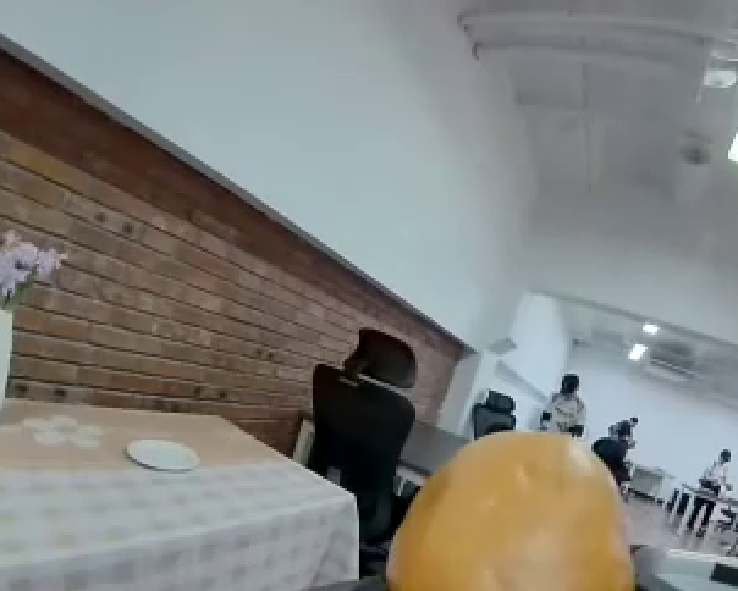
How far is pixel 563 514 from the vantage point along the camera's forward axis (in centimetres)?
6.1

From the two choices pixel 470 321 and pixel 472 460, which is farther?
pixel 470 321

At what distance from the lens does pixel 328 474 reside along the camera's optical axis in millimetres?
1408

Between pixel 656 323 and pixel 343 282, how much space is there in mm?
2460

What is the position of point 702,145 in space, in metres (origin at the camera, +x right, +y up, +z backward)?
(1.864, 1.082, -1.661)

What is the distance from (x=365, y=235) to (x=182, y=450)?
1.120m

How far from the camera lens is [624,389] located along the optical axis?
4513 mm

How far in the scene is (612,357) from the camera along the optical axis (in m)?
4.767

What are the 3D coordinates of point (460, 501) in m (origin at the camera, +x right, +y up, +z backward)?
(0.018, -0.046, -0.072)

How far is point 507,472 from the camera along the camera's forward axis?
7.4 centimetres

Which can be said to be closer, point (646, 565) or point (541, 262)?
point (646, 565)

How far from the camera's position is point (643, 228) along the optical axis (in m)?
2.636

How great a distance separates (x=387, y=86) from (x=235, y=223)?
816mm

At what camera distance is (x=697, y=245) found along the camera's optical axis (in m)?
2.318

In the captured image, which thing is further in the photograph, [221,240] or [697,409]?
[697,409]

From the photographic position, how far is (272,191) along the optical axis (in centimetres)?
130.0

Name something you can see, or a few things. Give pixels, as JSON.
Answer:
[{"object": "plate", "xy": [162, 453]}]

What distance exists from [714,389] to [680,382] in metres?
0.578
